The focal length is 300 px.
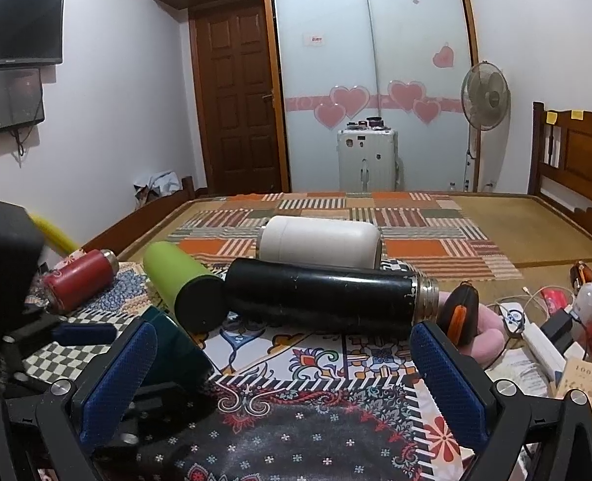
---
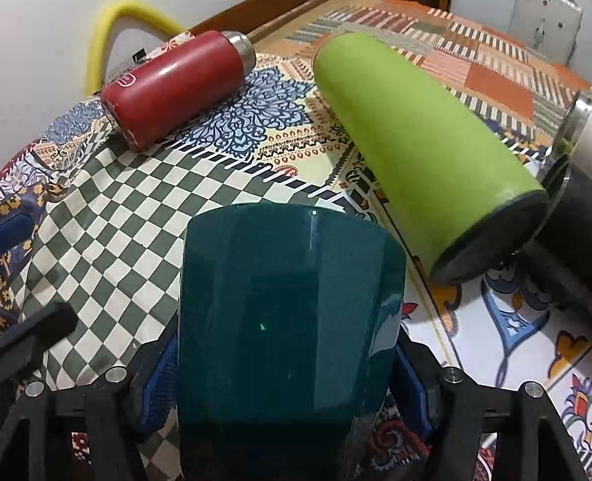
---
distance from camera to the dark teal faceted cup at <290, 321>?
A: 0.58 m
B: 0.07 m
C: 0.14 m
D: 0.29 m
B: 0.07 m

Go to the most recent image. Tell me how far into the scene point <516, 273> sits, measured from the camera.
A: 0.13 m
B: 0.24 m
A: 0.13 m

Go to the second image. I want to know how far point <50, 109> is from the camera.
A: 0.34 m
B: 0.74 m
B: 0.74 m

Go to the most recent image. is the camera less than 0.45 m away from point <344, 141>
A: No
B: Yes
B: Yes

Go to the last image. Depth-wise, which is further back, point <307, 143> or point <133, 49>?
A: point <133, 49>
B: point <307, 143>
A: point <133, 49>

